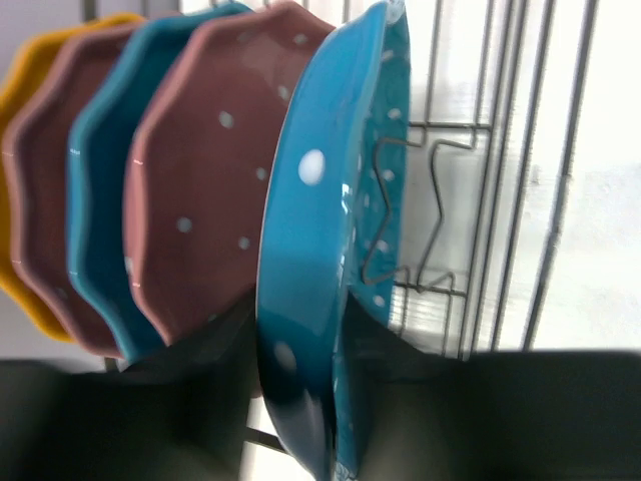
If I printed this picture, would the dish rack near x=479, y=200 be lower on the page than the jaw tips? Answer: No.
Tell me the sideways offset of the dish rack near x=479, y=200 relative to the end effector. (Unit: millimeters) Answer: 117 mm to the right.
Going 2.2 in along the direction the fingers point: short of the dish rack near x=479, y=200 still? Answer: Yes.
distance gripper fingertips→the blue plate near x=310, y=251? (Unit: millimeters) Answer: Approx. 57 mm.
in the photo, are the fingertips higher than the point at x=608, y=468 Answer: Yes.
